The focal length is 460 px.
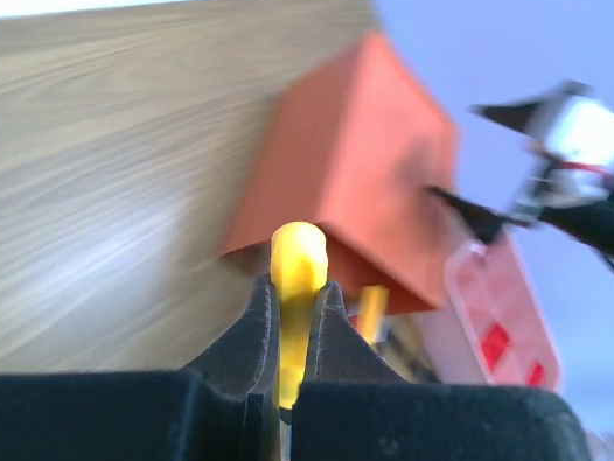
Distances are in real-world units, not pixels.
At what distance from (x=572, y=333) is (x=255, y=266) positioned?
0.706m

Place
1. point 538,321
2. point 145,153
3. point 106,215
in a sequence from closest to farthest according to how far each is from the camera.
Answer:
point 106,215 → point 145,153 → point 538,321

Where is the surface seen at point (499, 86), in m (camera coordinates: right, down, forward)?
(0.319, -0.238, 0.744)

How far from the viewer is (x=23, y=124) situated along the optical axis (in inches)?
13.74

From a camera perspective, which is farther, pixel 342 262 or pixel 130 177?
pixel 342 262

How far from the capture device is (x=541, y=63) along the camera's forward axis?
27.29 inches

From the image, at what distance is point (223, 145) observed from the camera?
1.559 feet

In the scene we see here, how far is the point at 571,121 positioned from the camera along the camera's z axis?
27.7 centimetres

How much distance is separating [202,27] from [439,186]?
11.98 inches

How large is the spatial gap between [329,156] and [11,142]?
0.239m

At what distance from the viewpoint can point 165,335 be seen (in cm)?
38.8

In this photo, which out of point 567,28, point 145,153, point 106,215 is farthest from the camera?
point 567,28

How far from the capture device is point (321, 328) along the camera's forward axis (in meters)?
0.099

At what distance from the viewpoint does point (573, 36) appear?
25.71 inches

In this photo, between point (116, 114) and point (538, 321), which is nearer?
point (116, 114)

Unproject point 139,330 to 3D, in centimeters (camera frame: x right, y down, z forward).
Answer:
(-13.6, 8.2, 37.5)

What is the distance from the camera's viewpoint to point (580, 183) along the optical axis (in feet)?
0.948

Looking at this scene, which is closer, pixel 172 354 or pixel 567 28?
pixel 172 354

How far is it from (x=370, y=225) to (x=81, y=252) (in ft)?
0.752

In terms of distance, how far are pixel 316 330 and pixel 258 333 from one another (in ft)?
0.041

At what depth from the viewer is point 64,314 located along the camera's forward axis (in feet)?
1.114

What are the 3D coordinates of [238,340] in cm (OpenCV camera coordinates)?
(-1.4, 2.2, 9.4)

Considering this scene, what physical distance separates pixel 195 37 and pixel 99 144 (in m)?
0.172
